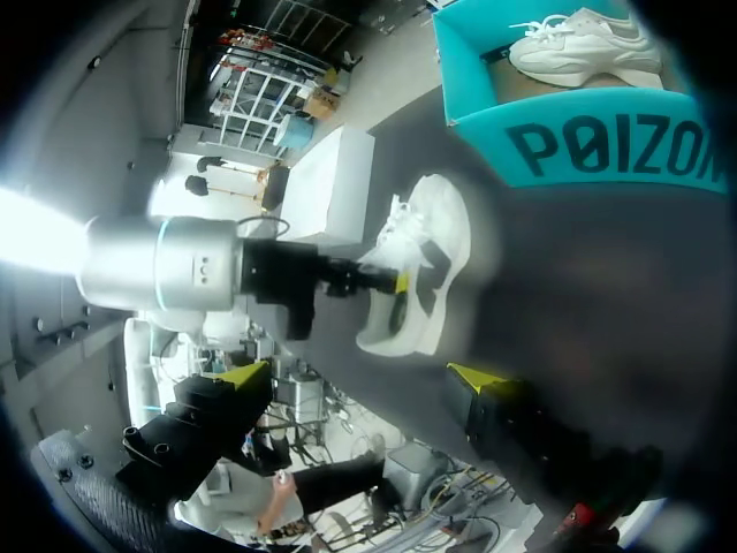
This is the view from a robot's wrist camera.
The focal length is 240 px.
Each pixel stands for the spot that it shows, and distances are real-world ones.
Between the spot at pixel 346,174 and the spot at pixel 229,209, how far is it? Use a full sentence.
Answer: The direct distance between the spot at pixel 229,209 and the spot at pixel 346,174 works out to 174.0 in.
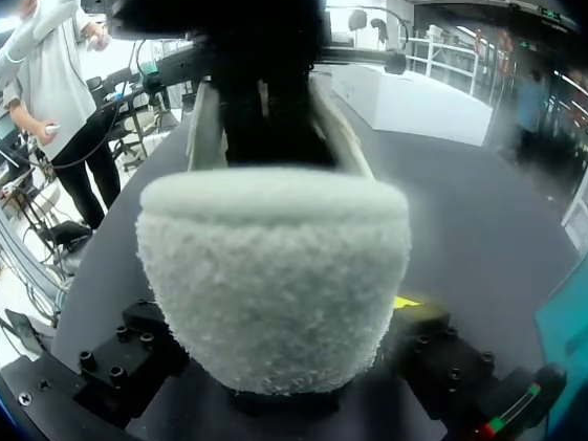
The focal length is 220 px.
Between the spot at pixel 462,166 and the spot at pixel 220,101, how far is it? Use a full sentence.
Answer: The direct distance between the spot at pixel 220,101 and the spot at pixel 462,166 works out to 13.6 in.
